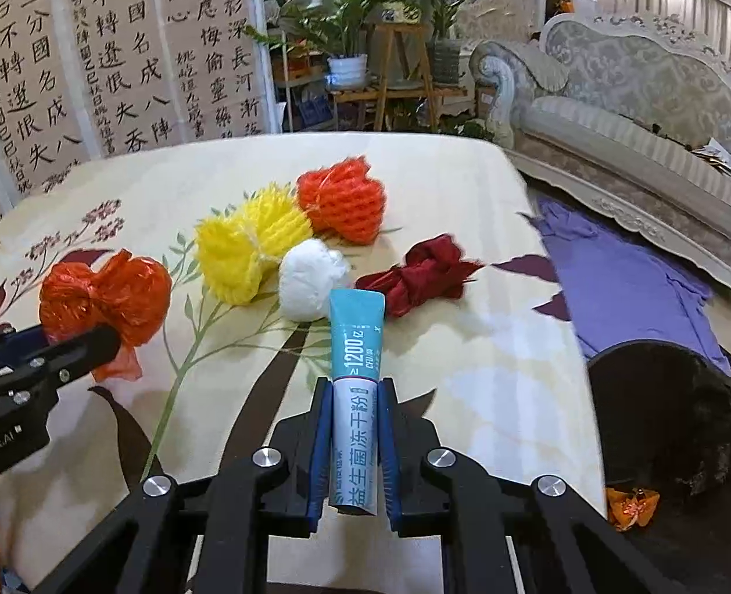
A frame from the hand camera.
Measured from the camera, the spot at <347, 416> is 110 millimetres away.
The camera depth at the spot at <359, 106> is 1372 millimetres.
A straight line from the spot at <359, 106> to the spot at <172, 115> would be 789 millimetres long.
From the lens, the spot at <172, 115> is about 891 millimetres away.
The camera sees the spot at <103, 166> at a depth of 453 millimetres.
Depth-wise, of the spot at <229, 115> and the spot at <146, 143>, the nearer is the spot at <146, 143>.
The depth of the spot at <493, 158> is 358 millimetres.
